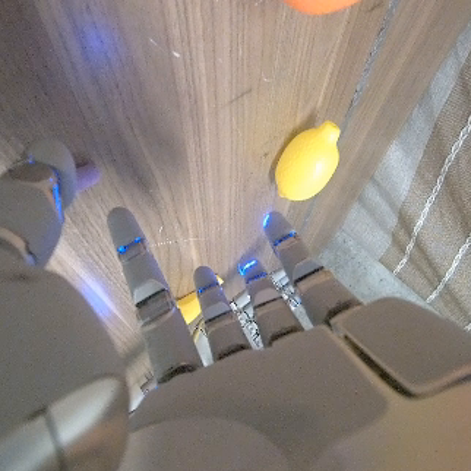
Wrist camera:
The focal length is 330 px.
In the real world, how wide is the lemon @ column 307, row 166? Use a full sentence. Measured across, the lemon @ column 307, row 166 comes to 0.052 meters.
camera to the lemon @ column 307, row 166 distance pls
Use a full sentence. In camera coordinates, the lemon @ column 307, row 166 has a depth of 0.320 meters.
